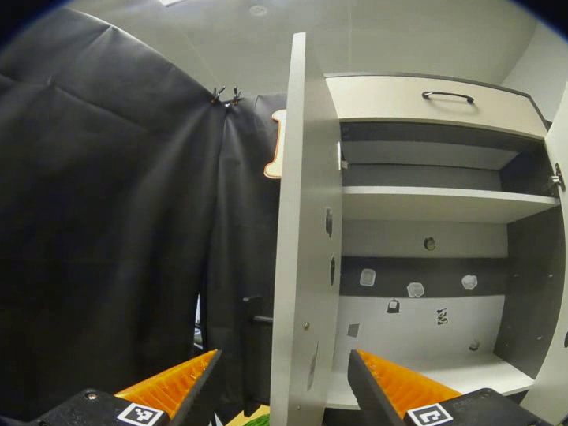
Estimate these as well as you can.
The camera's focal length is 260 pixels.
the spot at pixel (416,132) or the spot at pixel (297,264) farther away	spot at pixel (416,132)
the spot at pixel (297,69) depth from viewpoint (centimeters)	21.0
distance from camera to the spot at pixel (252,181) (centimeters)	83.5
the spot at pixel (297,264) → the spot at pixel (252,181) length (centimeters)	70.5
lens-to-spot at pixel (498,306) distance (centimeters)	45.3
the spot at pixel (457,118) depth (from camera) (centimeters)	39.0
